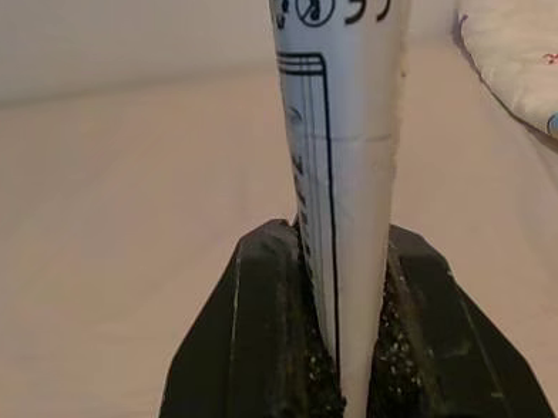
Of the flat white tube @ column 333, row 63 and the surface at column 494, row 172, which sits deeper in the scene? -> surface at column 494, row 172
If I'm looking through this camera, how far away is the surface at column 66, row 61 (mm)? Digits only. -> 911
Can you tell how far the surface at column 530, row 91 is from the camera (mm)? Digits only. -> 700
